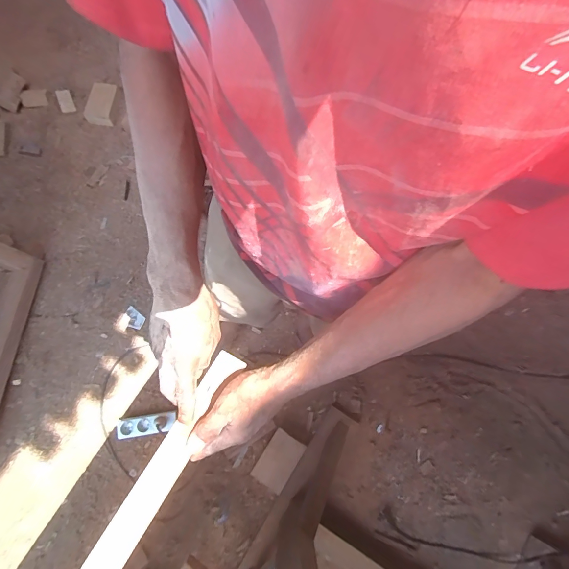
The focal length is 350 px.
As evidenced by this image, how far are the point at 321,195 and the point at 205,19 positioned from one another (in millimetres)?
137

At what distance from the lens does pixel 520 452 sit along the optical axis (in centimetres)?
116.9

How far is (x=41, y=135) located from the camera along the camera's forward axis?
1.503 m

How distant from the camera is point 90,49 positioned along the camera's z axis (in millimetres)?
1600

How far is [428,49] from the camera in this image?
0.510ft

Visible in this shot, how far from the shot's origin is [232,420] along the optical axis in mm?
391

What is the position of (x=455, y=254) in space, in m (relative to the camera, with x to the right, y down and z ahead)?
(0.151, -0.026, 0.312)

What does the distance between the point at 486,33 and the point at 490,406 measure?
136.7 centimetres

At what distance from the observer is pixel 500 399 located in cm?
122.9

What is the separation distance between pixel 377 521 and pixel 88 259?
132.7 cm

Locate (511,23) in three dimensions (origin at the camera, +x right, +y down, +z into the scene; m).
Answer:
(0.088, -0.102, 0.137)

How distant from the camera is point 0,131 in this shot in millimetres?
1436

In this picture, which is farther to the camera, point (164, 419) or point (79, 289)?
point (79, 289)

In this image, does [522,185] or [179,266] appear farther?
[179,266]

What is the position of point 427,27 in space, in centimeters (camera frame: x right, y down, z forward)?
(6.0, -10.8, 14.8)

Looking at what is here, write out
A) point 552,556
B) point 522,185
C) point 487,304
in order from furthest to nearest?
point 552,556 → point 487,304 → point 522,185

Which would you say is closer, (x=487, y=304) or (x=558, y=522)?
(x=487, y=304)

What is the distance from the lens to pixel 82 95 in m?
1.545

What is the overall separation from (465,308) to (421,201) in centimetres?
10.7

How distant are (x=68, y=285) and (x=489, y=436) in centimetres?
157.7

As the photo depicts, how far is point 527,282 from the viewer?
26.4 centimetres

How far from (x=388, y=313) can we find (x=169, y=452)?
292mm

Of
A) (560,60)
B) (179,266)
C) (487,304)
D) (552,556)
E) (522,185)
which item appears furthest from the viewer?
(552,556)
